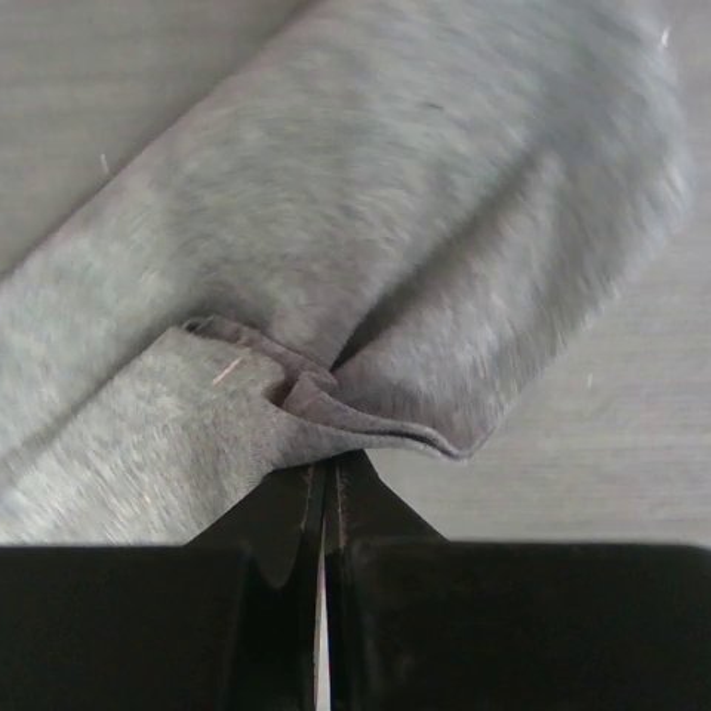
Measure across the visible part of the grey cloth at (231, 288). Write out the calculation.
Physical span ≈ 7.9 cm
Edges: (122, 170), (376, 445)
Span in the image = √((376 - 122)² + (445 - 170)²) = 374 px
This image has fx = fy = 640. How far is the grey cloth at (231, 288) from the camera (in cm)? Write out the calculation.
Distance from the camera = focal length · physical span / span in the image = 640 · 7.9 / 374 = 13.5 cm
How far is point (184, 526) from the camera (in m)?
0.164
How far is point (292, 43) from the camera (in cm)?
12.1
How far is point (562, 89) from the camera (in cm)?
12.5
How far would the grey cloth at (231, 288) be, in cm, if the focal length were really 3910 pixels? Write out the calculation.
Distance from the camera = focal length · physical span / span in the image = 3910 · 7.9 / 374 = 82.6 cm
